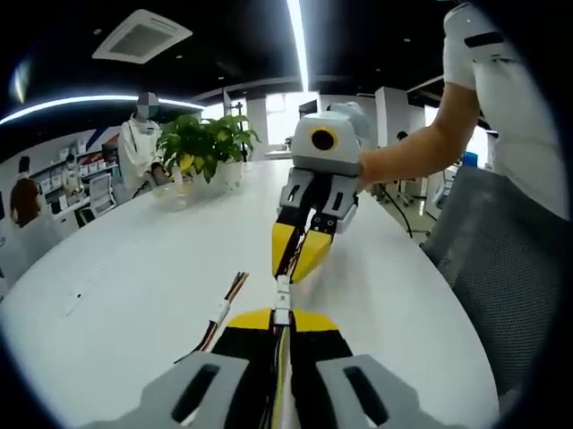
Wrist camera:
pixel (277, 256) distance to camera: 18 cm.
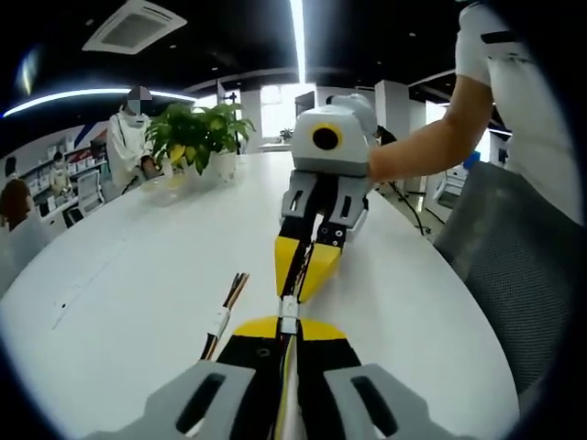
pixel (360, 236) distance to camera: 30 cm.
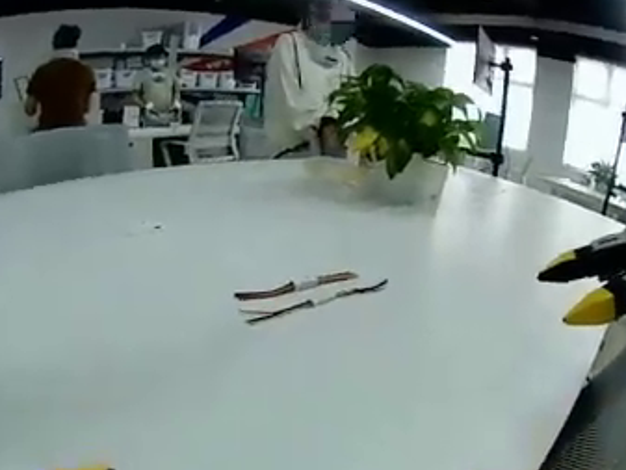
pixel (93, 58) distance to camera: 475 cm.
